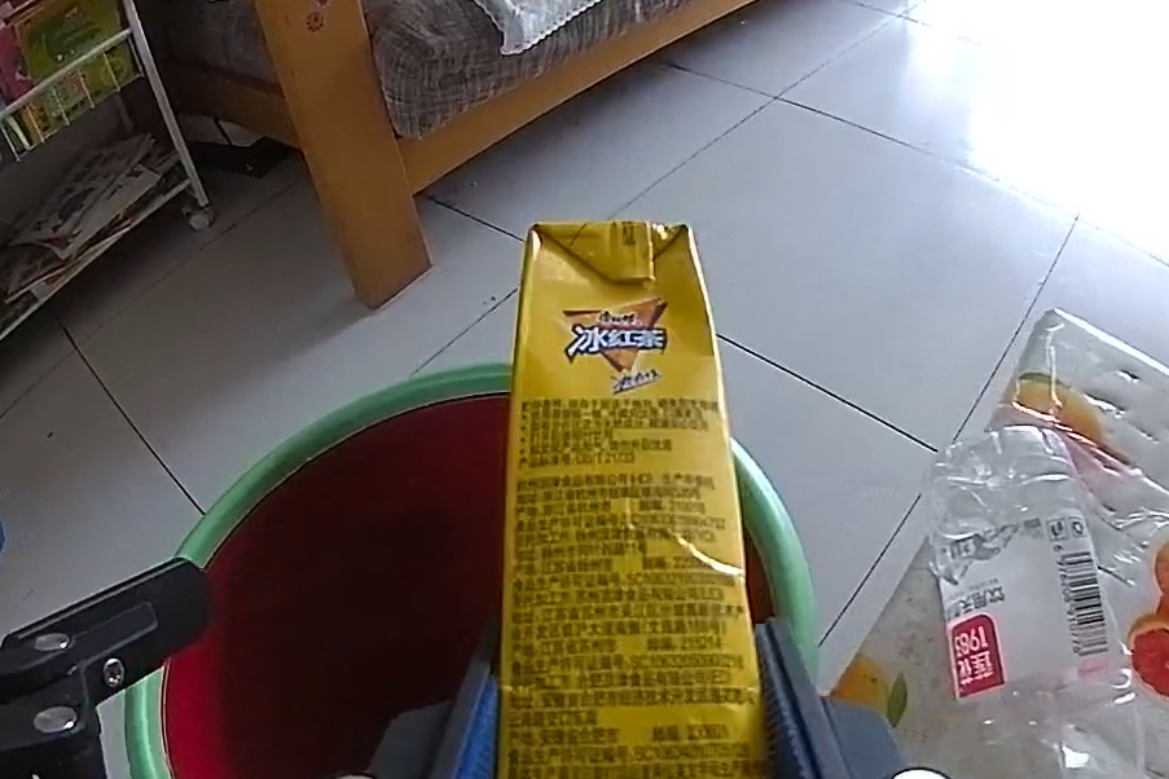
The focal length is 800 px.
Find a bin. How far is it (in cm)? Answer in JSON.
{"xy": [341, 623], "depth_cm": 36.2}
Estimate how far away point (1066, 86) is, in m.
1.438
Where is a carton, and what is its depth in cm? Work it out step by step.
Pixel: (623, 563)
Edges: (503, 558), (745, 562)
Apparent size = sqrt((745 - 503)^2 + (562 - 558)^2) = 242 px
True size ≈ 3.5 cm
Depth = focal length * true size / apparent size = 800 * 3.5 / 242 = 11.6 cm
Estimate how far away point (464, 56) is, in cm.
90.2
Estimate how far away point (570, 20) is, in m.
1.013
